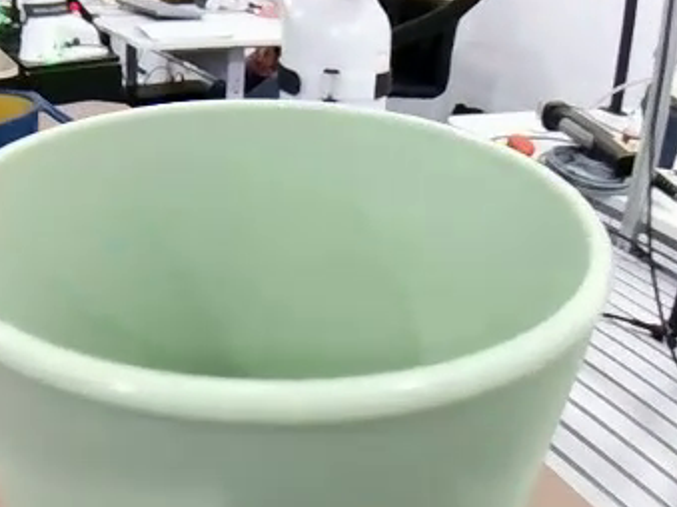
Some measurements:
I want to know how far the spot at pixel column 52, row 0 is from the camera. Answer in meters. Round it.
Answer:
roughly 1.6m
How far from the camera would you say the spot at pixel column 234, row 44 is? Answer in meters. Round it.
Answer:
roughly 1.8m
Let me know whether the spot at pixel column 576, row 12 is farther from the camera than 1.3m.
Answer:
yes
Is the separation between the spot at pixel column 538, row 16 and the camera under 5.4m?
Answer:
yes
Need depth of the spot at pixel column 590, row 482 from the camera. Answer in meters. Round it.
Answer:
roughly 0.5m
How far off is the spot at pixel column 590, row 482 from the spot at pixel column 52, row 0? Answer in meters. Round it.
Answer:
roughly 1.6m
